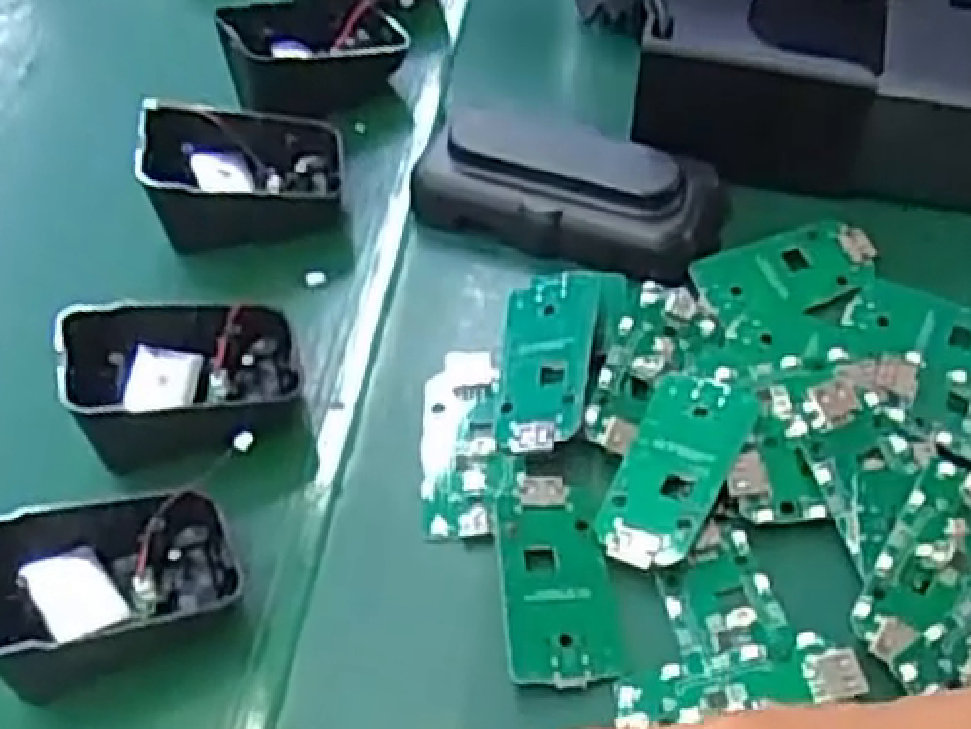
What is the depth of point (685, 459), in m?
0.362
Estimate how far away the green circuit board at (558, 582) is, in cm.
34.7
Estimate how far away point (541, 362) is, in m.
0.386
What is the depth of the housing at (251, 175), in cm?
44.8
